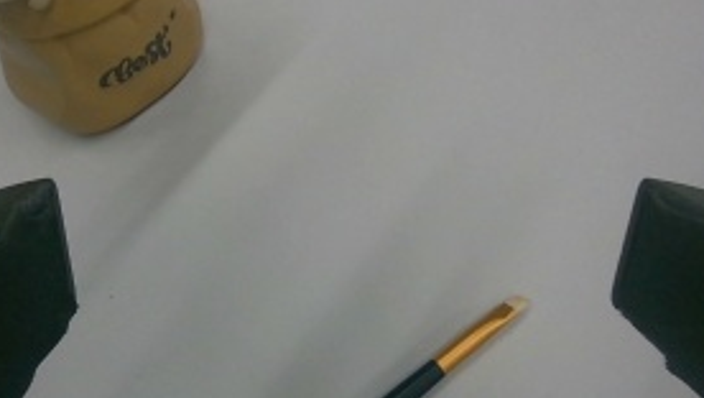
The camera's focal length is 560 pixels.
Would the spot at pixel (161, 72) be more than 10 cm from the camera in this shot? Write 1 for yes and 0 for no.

1

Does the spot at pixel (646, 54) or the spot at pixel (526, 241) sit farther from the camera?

The spot at pixel (646, 54)

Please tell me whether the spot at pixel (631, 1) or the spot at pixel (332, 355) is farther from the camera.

The spot at pixel (631, 1)

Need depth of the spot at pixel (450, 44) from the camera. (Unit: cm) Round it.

26 cm

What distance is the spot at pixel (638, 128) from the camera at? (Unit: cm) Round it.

24 cm

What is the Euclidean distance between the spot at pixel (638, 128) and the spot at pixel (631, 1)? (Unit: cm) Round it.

7 cm

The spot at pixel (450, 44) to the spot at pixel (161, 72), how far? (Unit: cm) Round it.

13 cm

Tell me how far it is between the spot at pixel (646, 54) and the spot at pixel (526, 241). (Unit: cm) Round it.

11 cm

